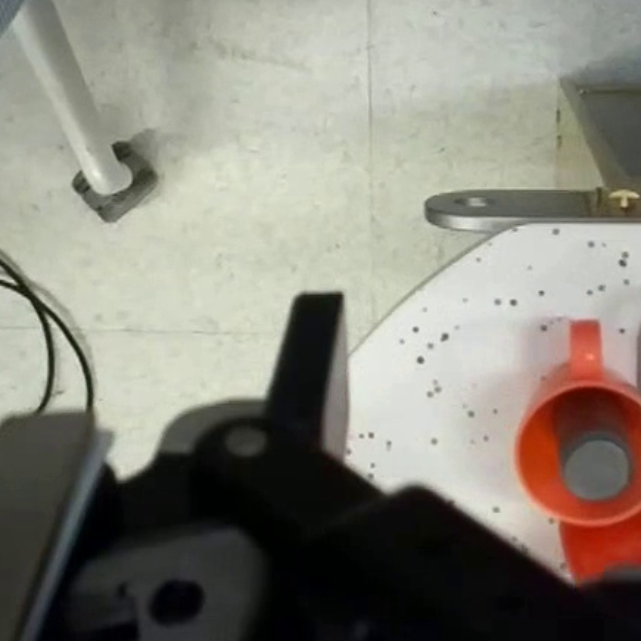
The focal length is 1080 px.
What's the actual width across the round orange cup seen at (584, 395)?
about 0.058 m
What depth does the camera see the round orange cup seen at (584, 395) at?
about 0.425 m
